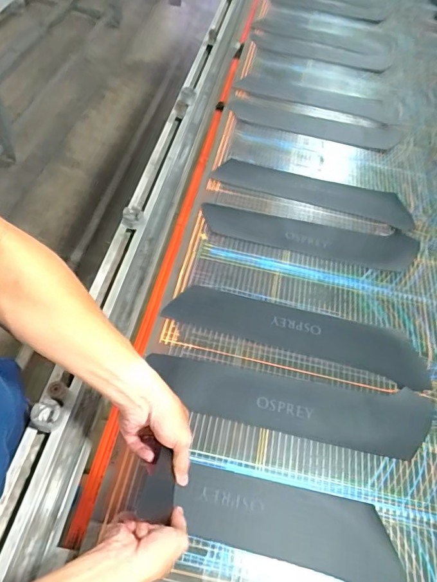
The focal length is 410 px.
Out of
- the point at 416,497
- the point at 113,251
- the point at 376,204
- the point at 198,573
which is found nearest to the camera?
the point at 198,573

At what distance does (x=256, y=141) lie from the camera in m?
1.09

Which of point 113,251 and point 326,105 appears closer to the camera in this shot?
point 113,251

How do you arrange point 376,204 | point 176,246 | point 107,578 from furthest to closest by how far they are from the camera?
1. point 376,204
2. point 176,246
3. point 107,578

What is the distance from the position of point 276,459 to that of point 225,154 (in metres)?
0.73

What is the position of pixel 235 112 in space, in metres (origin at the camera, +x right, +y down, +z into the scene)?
(0.048, -0.502, 1.142)

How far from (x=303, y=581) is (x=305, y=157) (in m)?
0.90

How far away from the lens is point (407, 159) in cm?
106.7

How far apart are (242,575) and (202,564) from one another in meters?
0.05

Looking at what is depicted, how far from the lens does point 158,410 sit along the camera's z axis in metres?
0.48

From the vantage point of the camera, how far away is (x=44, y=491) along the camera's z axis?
554 mm

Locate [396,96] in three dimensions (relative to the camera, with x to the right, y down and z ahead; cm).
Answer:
(51.0, -55.8, 116.5)

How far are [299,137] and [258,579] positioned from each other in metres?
0.98

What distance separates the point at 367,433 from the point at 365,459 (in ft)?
0.13

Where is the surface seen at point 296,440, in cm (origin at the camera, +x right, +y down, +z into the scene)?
(12.2, 23.4, 63.7)

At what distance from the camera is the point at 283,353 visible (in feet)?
2.36

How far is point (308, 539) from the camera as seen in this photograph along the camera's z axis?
1.824 ft

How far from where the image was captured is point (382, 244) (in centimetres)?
89.3

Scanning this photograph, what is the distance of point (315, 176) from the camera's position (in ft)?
3.38

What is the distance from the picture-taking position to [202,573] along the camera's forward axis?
524 mm

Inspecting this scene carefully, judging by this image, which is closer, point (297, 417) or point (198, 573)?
point (198, 573)

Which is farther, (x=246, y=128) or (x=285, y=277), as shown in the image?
(x=246, y=128)

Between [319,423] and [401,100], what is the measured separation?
984mm
